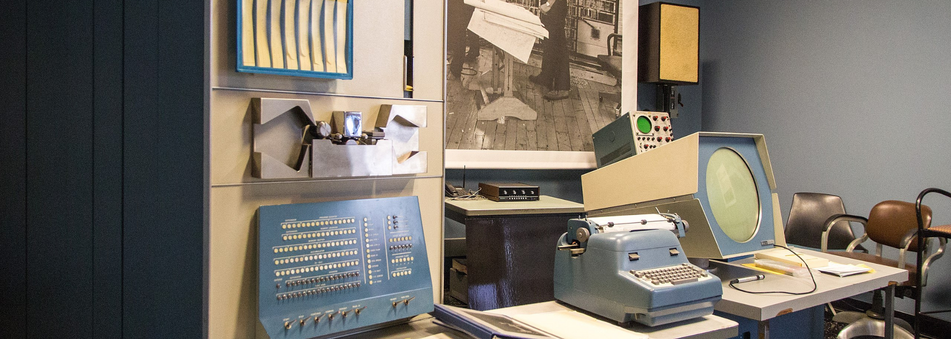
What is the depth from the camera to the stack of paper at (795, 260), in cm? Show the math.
Opposite edges: (757, 253), (828, 265)
Physical span across the view ≈ 28.1 cm
Span in pixels = √((828 − 757)² + (265 − 253)²) = 72 px
Focal length ≈ 550 px
Depth = focal length × physical span / span in pixels = 550 × 28.1 / 72 = 214.7 cm
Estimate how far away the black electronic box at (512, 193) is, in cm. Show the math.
Opposite edges: (478, 192), (539, 192)
Physical span across the view ≈ 28.4 cm
Span in pixels = 539 − 478 = 61 px
Depth = focal length × physical span / span in pixels = 550 × 28.4 / 61 = 256.1 cm
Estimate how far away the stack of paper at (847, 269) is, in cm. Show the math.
Opposite edges: (813, 268), (874, 270)
Physical span across the view ≈ 22.2 cm
Span in pixels = √((874 − 813)² + (270 − 268)²) = 61 px
Depth = focal length × physical span / span in pixels = 550 × 22.2 / 61 = 200.2 cm
